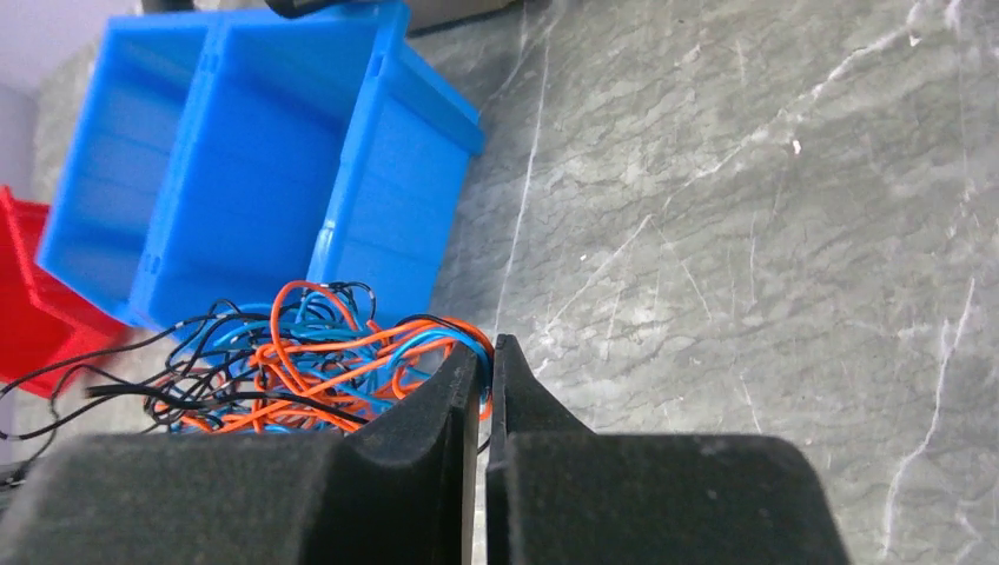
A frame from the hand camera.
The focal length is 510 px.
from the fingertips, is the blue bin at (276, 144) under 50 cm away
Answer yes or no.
yes

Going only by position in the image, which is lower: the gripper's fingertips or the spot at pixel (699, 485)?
the spot at pixel (699, 485)

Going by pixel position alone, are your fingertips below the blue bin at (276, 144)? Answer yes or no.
yes

